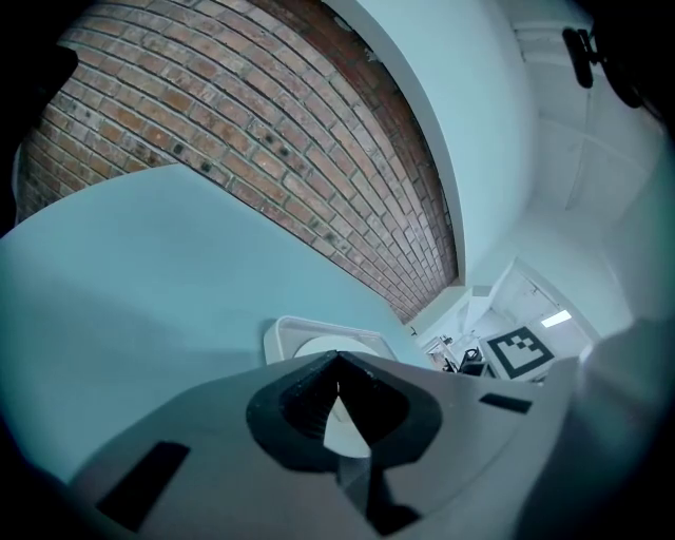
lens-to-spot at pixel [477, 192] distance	67 cm.
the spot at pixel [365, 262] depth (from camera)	85 cm.
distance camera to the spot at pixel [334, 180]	54 cm.
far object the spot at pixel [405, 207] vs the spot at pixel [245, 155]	The spot at pixel [405, 207].
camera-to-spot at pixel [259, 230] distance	41 cm.
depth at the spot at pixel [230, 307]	17 cm.
